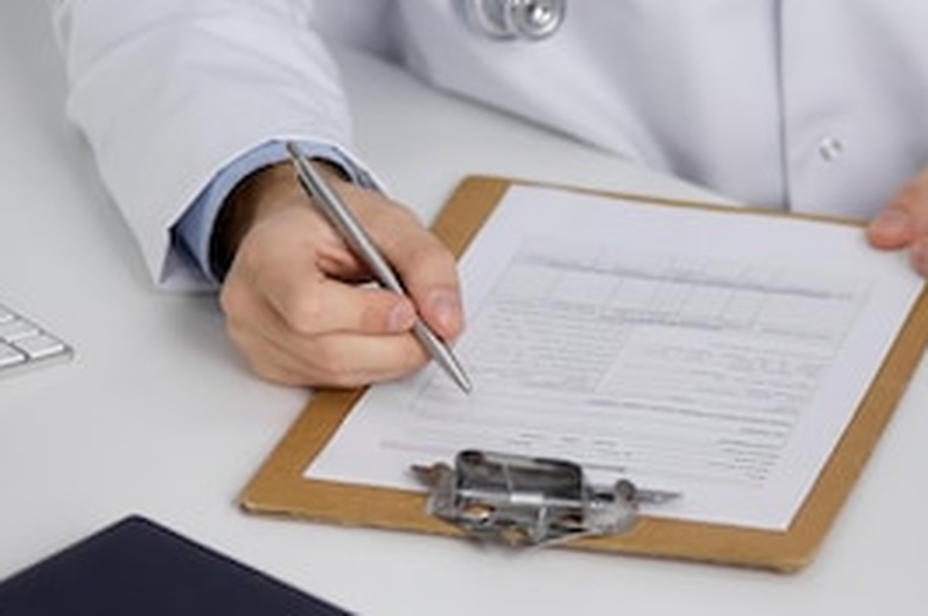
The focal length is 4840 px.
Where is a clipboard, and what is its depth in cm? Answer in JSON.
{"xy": [646, 533], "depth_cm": 202.2}
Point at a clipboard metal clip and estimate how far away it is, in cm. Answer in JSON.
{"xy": [530, 498], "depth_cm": 202.2}
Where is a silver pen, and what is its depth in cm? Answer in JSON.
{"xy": [372, 260], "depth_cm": 212.9}
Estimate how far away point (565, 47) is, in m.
2.408
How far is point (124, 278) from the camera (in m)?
2.215
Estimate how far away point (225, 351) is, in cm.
216.6
